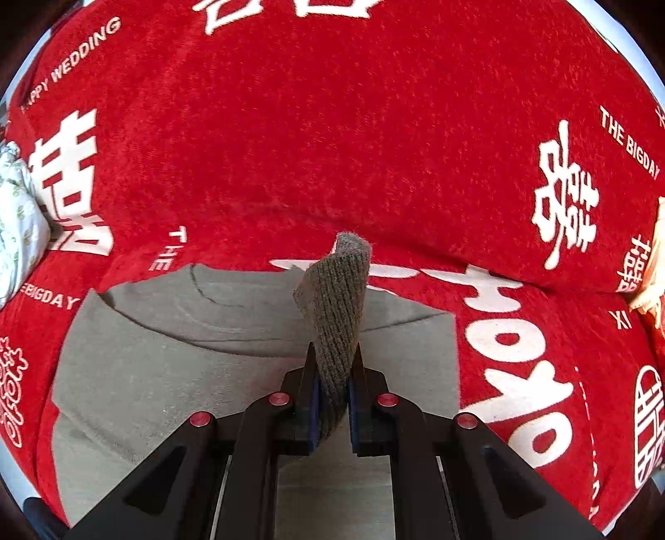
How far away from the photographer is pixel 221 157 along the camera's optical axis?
23.4cm

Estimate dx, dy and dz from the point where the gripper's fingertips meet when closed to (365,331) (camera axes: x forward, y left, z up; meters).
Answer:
(0.109, -0.029, -0.011)

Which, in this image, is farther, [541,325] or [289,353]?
[541,325]

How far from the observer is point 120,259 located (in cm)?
32.4

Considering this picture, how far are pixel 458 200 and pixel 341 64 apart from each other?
18.3cm

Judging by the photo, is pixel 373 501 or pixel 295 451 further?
pixel 373 501

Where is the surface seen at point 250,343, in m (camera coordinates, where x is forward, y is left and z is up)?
(0.225, 0.079, -0.056)

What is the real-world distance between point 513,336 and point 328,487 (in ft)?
0.880

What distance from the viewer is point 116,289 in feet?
0.803

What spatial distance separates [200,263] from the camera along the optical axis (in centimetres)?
28.9

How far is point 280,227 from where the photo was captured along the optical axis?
0.307 meters

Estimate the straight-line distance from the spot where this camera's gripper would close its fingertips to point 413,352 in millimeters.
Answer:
121

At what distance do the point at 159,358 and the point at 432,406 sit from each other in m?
0.257

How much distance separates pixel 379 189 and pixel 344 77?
120mm

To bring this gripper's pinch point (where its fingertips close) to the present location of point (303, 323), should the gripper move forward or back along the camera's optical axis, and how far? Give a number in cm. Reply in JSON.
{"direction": "forward", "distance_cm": 11.4}

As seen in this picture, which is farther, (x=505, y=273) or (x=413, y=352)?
(x=505, y=273)

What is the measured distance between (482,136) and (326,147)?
0.167m

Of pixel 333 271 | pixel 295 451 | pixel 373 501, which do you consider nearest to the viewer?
pixel 295 451

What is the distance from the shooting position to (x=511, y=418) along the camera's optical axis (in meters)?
0.187

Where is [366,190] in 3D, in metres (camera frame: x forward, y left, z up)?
(0.240, -0.031, 0.092)

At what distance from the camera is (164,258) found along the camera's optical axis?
0.309m

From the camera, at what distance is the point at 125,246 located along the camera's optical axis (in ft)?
1.124

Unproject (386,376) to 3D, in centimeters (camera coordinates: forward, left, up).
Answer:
(21.1, -4.5, -8.1)

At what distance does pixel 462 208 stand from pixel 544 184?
13.6 cm

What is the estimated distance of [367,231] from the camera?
0.928ft

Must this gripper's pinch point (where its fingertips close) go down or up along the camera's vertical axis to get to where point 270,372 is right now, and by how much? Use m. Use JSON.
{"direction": "down", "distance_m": 0.042}

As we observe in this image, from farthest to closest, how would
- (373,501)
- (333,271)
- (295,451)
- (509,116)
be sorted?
(509,116), (373,501), (333,271), (295,451)
